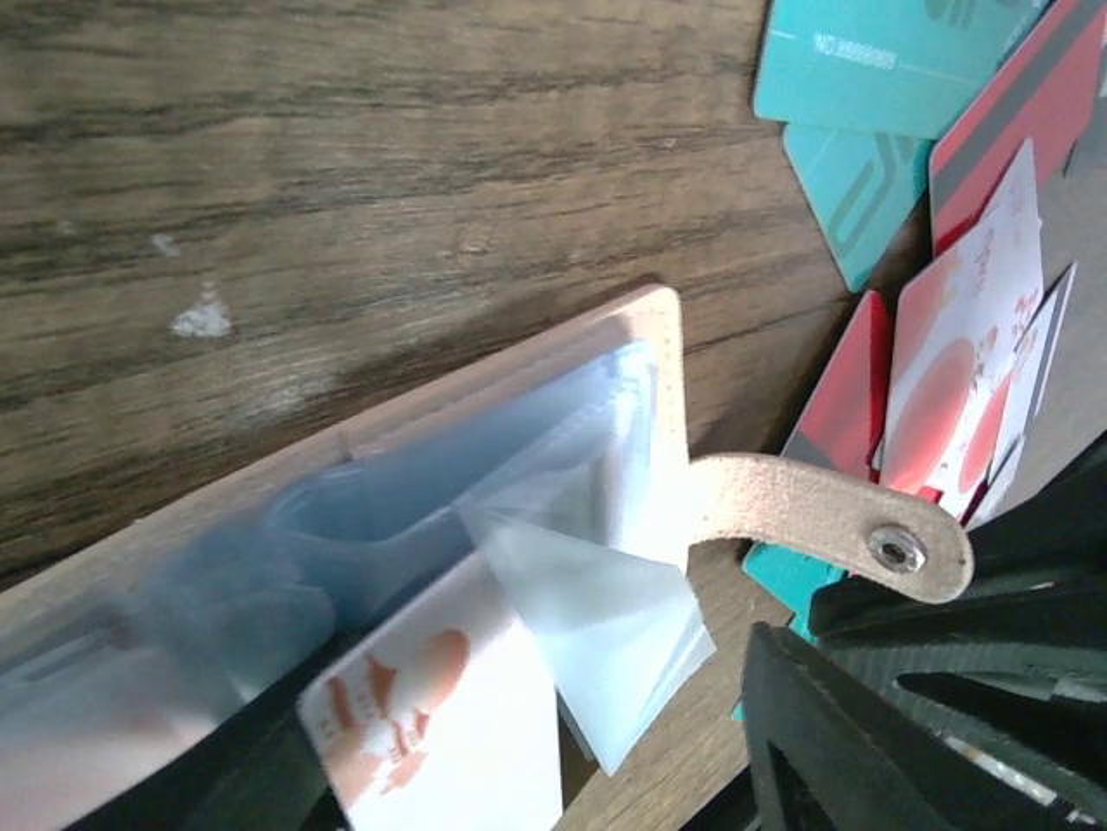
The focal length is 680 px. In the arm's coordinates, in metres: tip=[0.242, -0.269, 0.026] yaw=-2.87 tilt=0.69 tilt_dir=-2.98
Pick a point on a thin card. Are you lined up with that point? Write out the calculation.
Thin card: pixel (896, 70)
Spot straight below the gripper: (535, 640)
Offset right in the image ~ 0.099 m
Offset up in the image ~ 0.073 m
Image right, in the arm's axes = (cos(yaw), sin(yaw)) = (cos(-2.87), sin(-2.87)) = (-0.963, -0.268)
Image up, in the arm's axes = (-sin(yaw), cos(yaw)) = (0.268, -0.963)
Move = offset right * image right + offset up * image up = 0.099 * (-0.963, -0.268) + 0.073 * (0.268, -0.963) = (-0.076, -0.097) m
Target = tip + move = (0.242, -0.269) + (-0.076, -0.097) = (0.166, -0.366) m
Distance to move = sqrt((-0.076)**2 + (-0.097)**2) = 0.123 m
Lined up (within 0.02 m)? 0.123 >= 0.02, so no
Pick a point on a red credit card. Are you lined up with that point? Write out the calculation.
Red credit card: pixel (1040, 99)
Spot straight below the gripper: (535, 640)
Offset right in the image ~ 0.177 m
Offset up in the image ~ 0.064 m
Image right, in the arm's axes = (cos(yaw), sin(yaw)) = (cos(-2.87), sin(-2.87)) = (-0.963, -0.268)
Image up, in the arm's axes = (-sin(yaw), cos(yaw)) = (0.268, -0.963)
Move = offset right * image right + offset up * image up = 0.177 * (-0.963, -0.268) + 0.064 * (0.268, -0.963) = (-0.153, -0.109) m
Target = tip + move = (0.242, -0.269) + (-0.153, -0.109) = (0.089, -0.378) m
Distance to move = sqrt((-0.153)**2 + (-0.109)**2) = 0.188 m
Lined up (within 0.02 m)? 0.188 >= 0.02, so no
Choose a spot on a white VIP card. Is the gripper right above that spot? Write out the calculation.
White VIP card: pixel (966, 310)
Spot straight below the gripper: (535, 640)
Offset right in the image ~ 0.159 m
Offset up in the image ~ 0.012 m
Image right, in the arm's axes = (cos(yaw), sin(yaw)) = (cos(-2.87), sin(-2.87)) = (-0.963, -0.268)
Image up, in the arm's axes = (-sin(yaw), cos(yaw)) = (0.268, -0.963)
Move = offset right * image right + offset up * image up = 0.159 * (-0.963, -0.268) + 0.012 * (0.268, -0.963) = (-0.150, -0.054) m
Target = tip + move = (0.242, -0.269) + (-0.150, -0.054) = (0.092, -0.323) m
Distance to move = sqrt((-0.150)**2 + (-0.054)**2) = 0.159 m
Lined up (within 0.02 m)? 0.159 >= 0.02, so no
